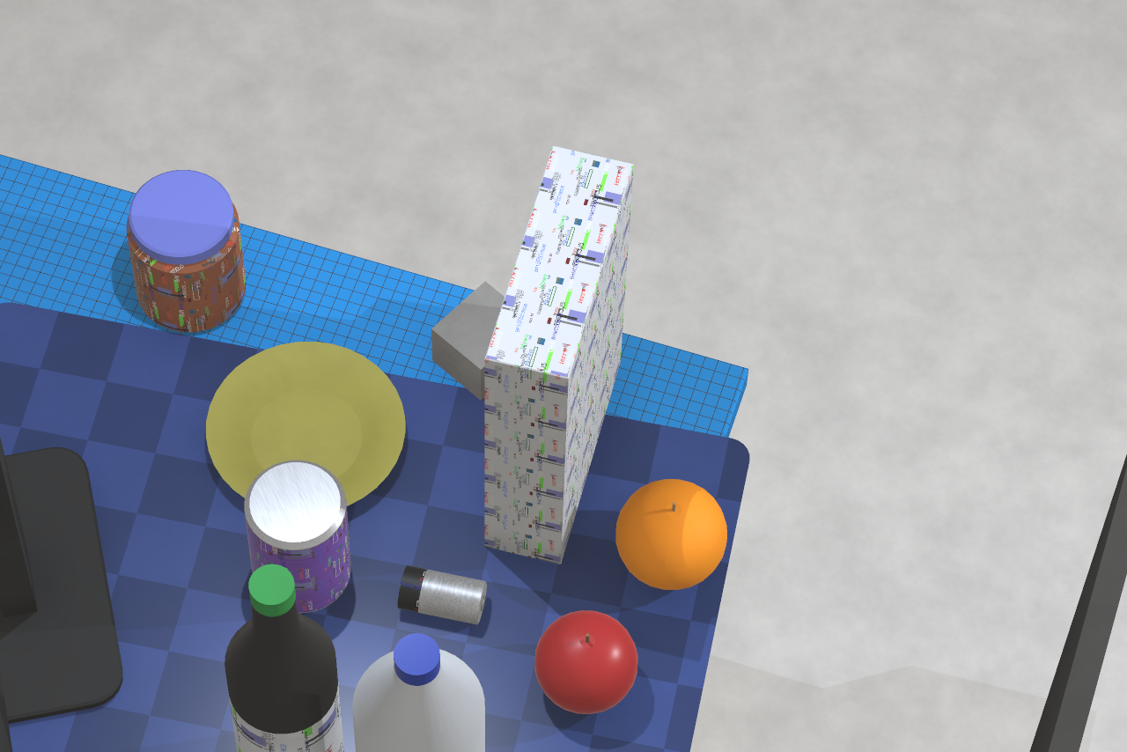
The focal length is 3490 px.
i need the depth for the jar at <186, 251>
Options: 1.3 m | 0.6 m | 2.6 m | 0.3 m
2.6 m
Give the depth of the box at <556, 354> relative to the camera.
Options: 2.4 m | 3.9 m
2.4 m
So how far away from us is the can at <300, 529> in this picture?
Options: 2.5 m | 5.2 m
2.5 m
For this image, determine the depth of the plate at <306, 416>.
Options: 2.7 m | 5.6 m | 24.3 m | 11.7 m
2.7 m
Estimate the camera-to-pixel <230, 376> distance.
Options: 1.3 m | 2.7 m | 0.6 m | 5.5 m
2.7 m
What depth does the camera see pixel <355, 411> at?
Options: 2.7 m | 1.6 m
2.7 m
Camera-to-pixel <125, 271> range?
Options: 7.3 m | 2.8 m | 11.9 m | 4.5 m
2.8 m
